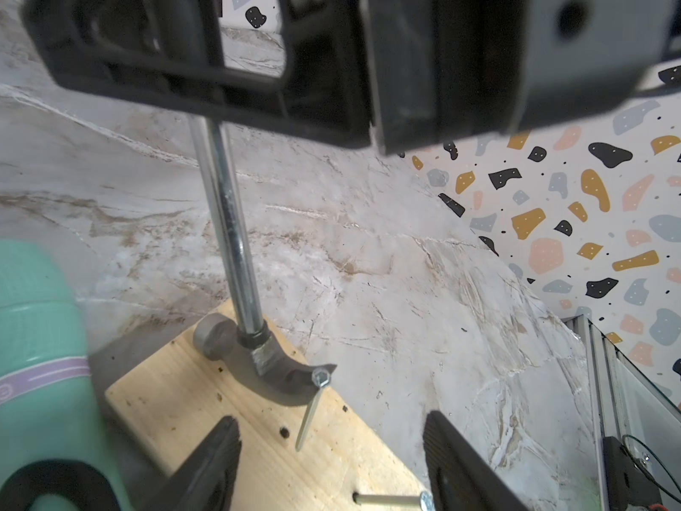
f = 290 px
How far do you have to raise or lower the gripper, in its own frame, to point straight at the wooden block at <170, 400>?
Down: 2.1 centimetres.

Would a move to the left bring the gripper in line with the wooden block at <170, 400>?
Yes.

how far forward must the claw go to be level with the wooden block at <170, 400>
2.8 centimetres.

